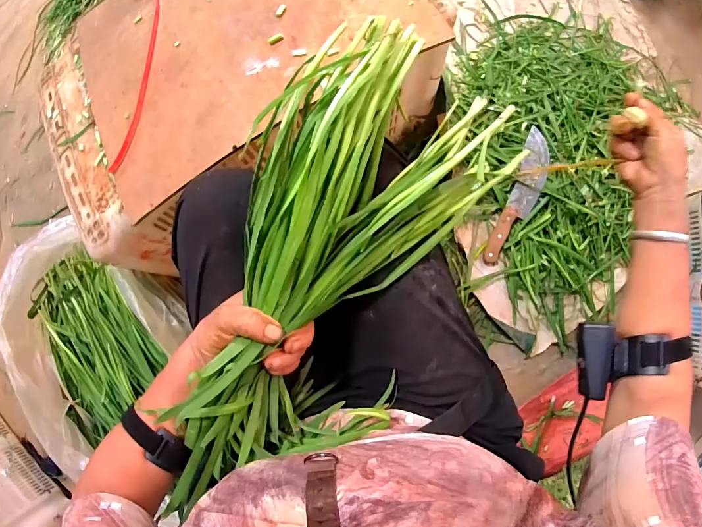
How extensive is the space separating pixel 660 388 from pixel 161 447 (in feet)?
1.408

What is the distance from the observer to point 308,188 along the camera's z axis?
0.304 metres

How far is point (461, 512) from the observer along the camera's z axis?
0.191 meters

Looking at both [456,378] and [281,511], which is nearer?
[281,511]

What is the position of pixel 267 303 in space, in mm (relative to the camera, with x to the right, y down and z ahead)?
(-70, 32, 330)

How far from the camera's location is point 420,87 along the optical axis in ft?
2.068

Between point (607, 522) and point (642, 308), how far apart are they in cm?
19.6

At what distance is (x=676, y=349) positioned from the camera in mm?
258

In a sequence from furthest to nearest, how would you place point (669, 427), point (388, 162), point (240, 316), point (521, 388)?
1. point (521, 388)
2. point (388, 162)
3. point (240, 316)
4. point (669, 427)

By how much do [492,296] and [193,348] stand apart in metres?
0.609

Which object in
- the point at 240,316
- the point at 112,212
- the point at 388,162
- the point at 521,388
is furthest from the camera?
the point at 521,388

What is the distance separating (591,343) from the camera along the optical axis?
11.86 inches

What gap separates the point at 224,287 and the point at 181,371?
9.3 cm

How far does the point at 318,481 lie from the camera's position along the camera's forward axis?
0.230 meters

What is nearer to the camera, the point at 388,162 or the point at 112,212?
the point at 388,162

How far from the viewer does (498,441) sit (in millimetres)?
372

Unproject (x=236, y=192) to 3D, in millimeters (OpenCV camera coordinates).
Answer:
(-117, -71, 391)

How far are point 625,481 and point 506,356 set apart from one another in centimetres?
62.4

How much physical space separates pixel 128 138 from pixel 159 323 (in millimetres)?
263

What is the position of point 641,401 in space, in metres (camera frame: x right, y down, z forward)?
(0.237, 0.116, 0.257)

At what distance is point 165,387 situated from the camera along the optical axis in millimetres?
334

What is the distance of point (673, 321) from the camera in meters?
0.265
